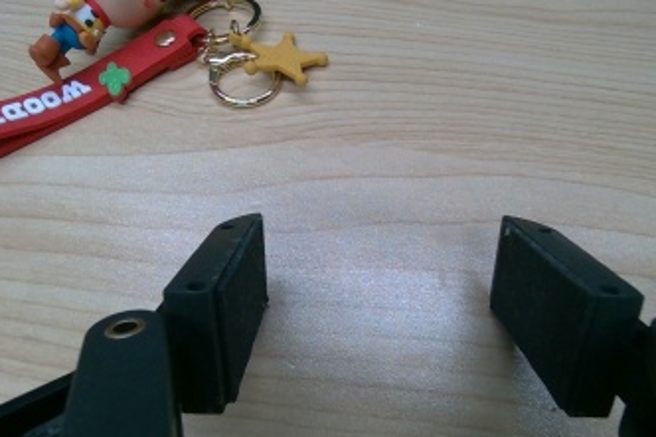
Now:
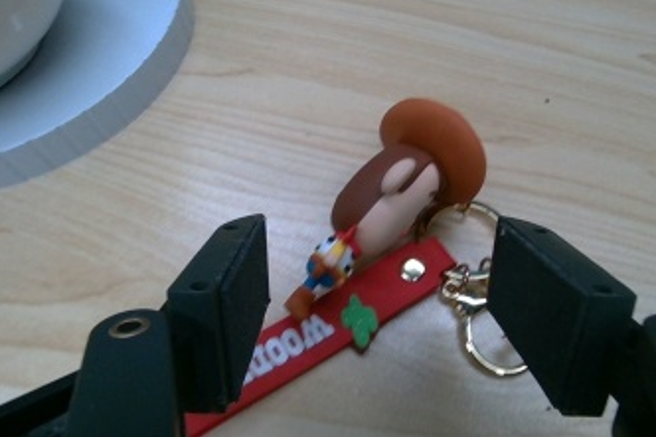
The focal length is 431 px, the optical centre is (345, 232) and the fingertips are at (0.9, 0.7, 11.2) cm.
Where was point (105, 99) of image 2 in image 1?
out of view
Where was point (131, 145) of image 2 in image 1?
out of view
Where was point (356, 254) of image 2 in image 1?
[98, 12]
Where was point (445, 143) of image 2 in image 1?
out of view
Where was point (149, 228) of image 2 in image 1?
out of view
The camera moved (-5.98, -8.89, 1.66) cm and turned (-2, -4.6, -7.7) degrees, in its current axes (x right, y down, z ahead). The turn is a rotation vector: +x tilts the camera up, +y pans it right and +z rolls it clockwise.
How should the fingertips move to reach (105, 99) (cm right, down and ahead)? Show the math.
Match in image 1: out of view, so can't triangulate
Estimated depth ≈ 15.3 cm
Right of the camera = (x − centre x) × depth / focal length = (105 − 345) × 15.3 / 431 = -8.5 cm
Down from the camera = (y − centre y) × depth / focal length = (99 − 232) × 15.3 / 431 = -4.7 cm
From the fingertips = (right, down, depth) − fingertips = (-8.5, -4.7, 15.3) − (0.9, 0.7, 11.2) = (-9.4, -5.4, 4.1) cm
Would the fingertips close on that exact spot? no
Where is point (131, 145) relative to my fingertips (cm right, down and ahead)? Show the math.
Match in image 1: out of view, so can't triangulate
Estimated depth ≈ 16.1 cm
Right of the camera = (x − centre x) × depth / focal length = (131 − 345) × 16.1 / 431 = -8.0 cm
Down from the camera = (y − centre y) × depth / focal length = (145 − 232) × 16.1 / 431 = -3.2 cm
From the fingertips = (right, down, depth) − fingertips = (-8.0, -3.2, 16.1) − (0.9, 0.7, 11.2) = (-8.9, -3.9, 4.9) cm
Would the fingertips close on that exact spot? no
